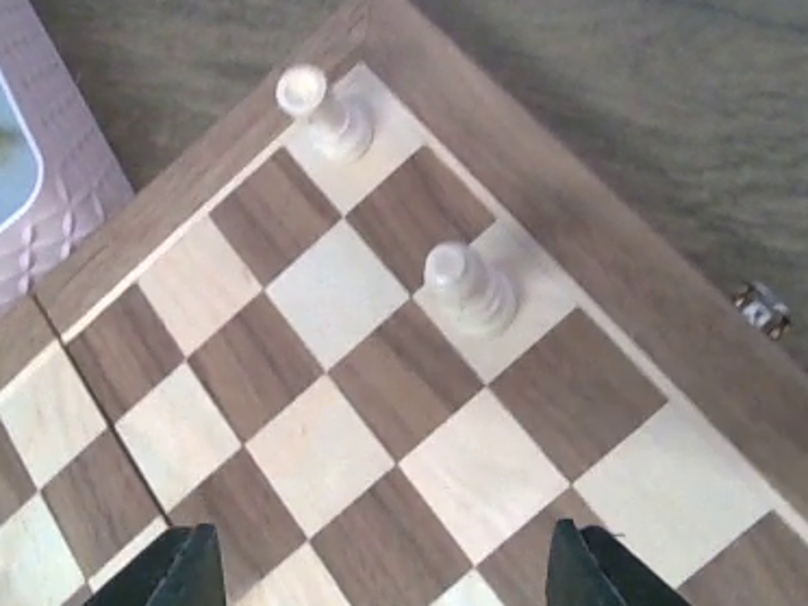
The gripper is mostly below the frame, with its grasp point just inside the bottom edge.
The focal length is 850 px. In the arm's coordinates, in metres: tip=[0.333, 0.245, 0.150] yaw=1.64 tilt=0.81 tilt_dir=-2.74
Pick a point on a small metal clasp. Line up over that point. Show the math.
Small metal clasp: pixel (763, 311)
Going straight down, the gripper lands at: (539, 564)
Gap right in the image ≈ 0.055 m
Gap up in the image ≈ 0.057 m
Image right, in the arm's axes = (cos(yaw), sin(yaw)) = (cos(1.64), sin(1.64)) = (-0.069, 0.998)
Image up, in the arm's axes = (-sin(yaw), cos(yaw)) = (-0.998, -0.069)
Move = gap right · image right + gap up · image up = 0.055 · (-0.069, 0.998) + 0.057 · (-0.998, -0.069) = (-0.061, 0.051) m
New position = tip + move = (0.333, 0.245) + (-0.061, 0.051) = (0.272, 0.296) m
Length of the move = √((-0.061)² + 0.051²) = 0.080 m
Lined up before moving (within 0.02 m)? 0.080 ≥ 0.02, so no
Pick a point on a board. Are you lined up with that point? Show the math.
Board: pixel (396, 470)
Going straight down, the gripper lands at: (539, 564)
Gap right in the image ≈ -0.035 m
Gap up in the image ≈ 0.021 m
Image right, in the arm's axes = (cos(yaw), sin(yaw)) = (cos(1.64), sin(1.64)) = (-0.069, 0.998)
Image up, in the arm's axes = (-sin(yaw), cos(yaw)) = (-0.998, -0.069)
Move = gap right · image right + gap up · image up = -0.035 · (-0.069, 0.998) + 0.021 · (-0.998, -0.069) = (-0.019, -0.036) m
New position = tip + move = (0.333, 0.245) + (-0.019, -0.036) = (0.314, 0.209) m
Length of the move = √((-0.019)² + (-0.036)²) = 0.041 m
Lined up (within 0.02 m)? 0.041 ≥ 0.02, so no
